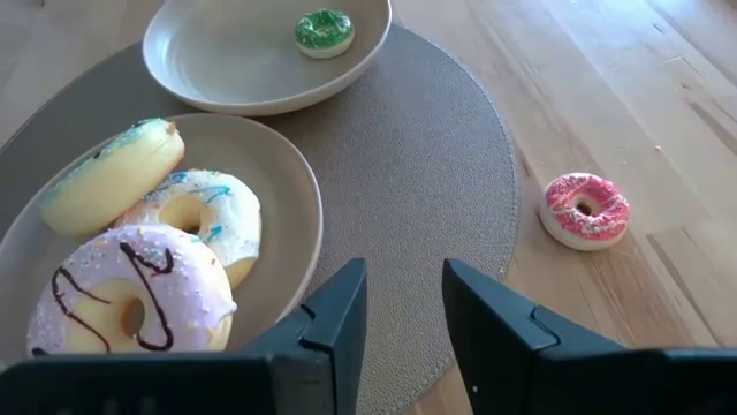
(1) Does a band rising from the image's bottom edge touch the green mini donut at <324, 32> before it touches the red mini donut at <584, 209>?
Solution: No.
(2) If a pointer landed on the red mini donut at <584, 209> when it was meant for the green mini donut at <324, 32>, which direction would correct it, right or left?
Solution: Left.
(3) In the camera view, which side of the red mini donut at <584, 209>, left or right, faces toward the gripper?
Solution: Left.
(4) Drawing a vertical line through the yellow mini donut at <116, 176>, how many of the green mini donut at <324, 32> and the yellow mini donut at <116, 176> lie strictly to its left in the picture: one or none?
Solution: None.
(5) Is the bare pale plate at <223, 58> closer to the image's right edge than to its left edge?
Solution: No.
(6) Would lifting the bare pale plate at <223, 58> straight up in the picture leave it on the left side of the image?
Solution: Yes.
